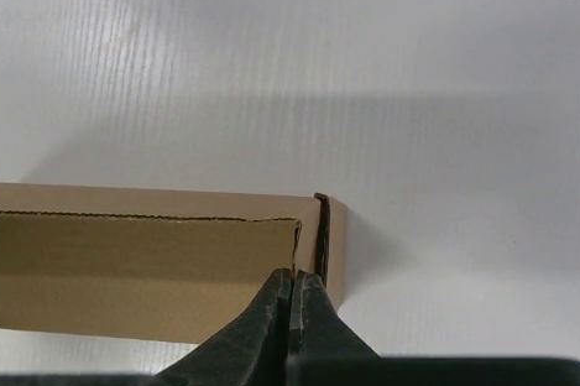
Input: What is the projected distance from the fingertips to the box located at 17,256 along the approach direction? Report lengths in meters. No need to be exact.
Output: 0.03
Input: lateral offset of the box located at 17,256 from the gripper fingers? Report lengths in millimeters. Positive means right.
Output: -98
